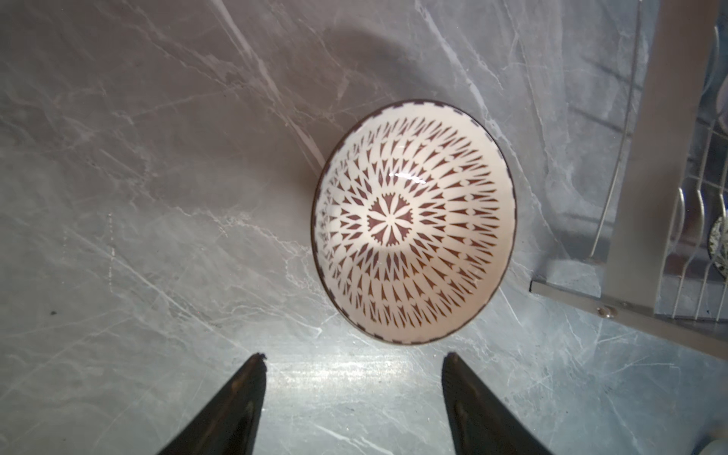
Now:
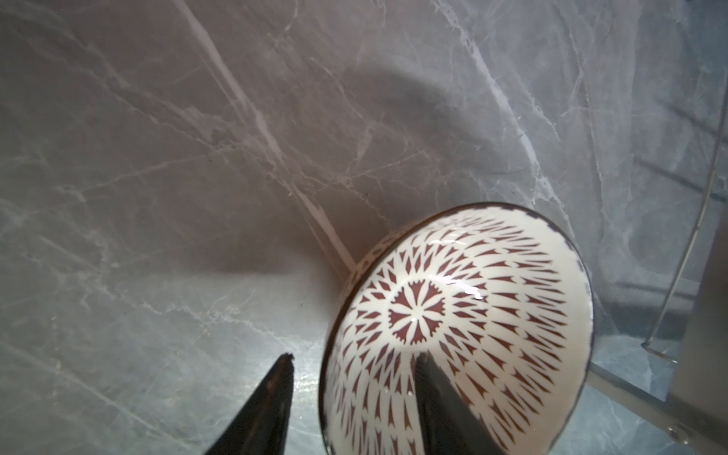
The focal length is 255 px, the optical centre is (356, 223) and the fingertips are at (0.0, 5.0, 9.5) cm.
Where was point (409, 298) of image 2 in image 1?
[383, 208]
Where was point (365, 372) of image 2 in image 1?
[349, 258]
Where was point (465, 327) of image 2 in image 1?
[429, 232]
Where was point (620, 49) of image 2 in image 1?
[548, 17]
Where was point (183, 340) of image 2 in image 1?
[206, 238]
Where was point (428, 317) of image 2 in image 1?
[399, 224]
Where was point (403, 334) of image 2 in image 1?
[379, 237]
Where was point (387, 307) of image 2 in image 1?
[365, 213]
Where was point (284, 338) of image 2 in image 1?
[285, 242]
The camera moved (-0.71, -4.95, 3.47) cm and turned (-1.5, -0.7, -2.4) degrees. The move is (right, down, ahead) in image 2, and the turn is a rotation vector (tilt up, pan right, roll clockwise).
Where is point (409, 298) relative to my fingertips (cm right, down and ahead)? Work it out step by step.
Match in image 1: (383, 208)
Lens distortion: small
Without the rotation = (383, 208) rotated by (1.5, 0.7, 2.4) degrees = (387, 202)
Disparity in y = 202 - 298 = -96 px
Pixels from centre = 202 - 223 = -21 px
Depth = (focal length * move down - pixels from centre * move ahead) / disparity = (255 * (-4.95) - (-21) * 3.47) / (-96) = (-1262.25 - (-72.87)) / (-96) = -1189.38 / (-96) = 12.4 cm
Right of the camera ~ 2.6 cm
Down from the camera ~ 3.4 cm
Offset = (right, down, depth) - fingertips = (2.6, 3.4, 12.4) - (0.0, 5.0, 9.5) = (2.6, -1.6, 2.9) cm
Between the fingers? no
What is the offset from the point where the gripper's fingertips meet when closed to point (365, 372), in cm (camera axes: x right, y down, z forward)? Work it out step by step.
Match in image 1: (349, 258)
Lens distortion: small
Without the rotation = (349, 258) rotated by (1.5, 0.7, 2.4) degrees = (351, 251)
Disparity in y = 251 - 372 = -121 px
Pixels from centre = 251 - 223 = 28 px
Depth = (focal length * move down - pixels from centre * move ahead) / disparity = (255 * (-4.95) - 28 * 3.47) / (-121) = (-1262.25 - 97.16) / (-121) = -1359.41 / (-121) = 11.2 cm
Right of the camera ~ 0.4 cm
Down from the camera ~ 6.1 cm
Offset = (right, down, depth) - fingertips = (0.4, 6.1, 11.2) - (0.0, 5.0, 9.5) = (0.4, 1.1, 1.7) cm
Between the fingers? maybe
